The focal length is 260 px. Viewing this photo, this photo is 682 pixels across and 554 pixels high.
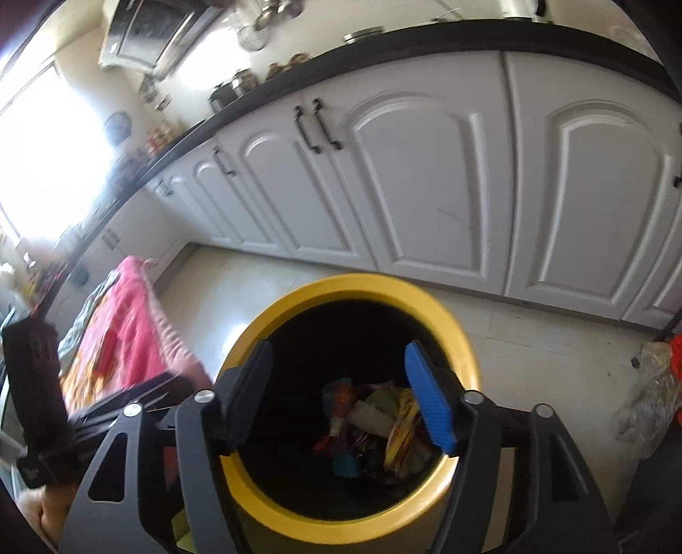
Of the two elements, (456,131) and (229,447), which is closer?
(229,447)

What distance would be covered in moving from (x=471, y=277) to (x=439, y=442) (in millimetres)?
645

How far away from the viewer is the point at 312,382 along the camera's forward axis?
37.3cm

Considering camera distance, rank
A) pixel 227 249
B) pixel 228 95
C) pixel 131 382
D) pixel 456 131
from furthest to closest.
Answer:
pixel 227 249 > pixel 228 95 > pixel 456 131 > pixel 131 382

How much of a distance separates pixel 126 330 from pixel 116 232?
1.546 m

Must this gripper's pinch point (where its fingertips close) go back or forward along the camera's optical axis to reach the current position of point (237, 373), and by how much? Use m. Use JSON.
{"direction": "back", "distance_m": 0.038}

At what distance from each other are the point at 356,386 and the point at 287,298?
7.94 inches

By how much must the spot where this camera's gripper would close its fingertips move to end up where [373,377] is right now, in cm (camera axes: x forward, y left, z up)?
(26.9, -5.5, -12.0)

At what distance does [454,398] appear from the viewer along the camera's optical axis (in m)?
0.076

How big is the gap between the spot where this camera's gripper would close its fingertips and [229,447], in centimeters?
7.6

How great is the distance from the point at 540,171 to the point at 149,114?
2.714 m

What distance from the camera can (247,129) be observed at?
59.0 centimetres

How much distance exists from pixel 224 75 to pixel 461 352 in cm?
163.6

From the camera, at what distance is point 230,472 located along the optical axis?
18.7 cm

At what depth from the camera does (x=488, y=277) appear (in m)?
0.598

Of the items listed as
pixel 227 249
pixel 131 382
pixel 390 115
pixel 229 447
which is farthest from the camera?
pixel 227 249

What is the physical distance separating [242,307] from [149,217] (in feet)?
3.630

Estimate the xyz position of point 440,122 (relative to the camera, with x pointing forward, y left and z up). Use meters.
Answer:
(0.363, -0.173, 0.271)

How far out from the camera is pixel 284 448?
0.965 ft

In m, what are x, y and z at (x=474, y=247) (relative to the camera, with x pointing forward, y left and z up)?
(0.548, -0.316, 0.077)

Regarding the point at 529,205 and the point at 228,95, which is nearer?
the point at 529,205

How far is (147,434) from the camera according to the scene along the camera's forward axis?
5.6 centimetres

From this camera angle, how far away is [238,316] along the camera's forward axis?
1.142 meters

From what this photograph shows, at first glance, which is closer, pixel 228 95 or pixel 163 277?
pixel 228 95

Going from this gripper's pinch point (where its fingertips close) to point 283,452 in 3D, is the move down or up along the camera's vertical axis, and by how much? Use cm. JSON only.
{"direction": "down", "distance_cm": 19.0}

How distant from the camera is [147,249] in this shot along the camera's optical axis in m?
1.496

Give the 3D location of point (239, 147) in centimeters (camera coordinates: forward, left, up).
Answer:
(66.4, 29.3, 39.4)
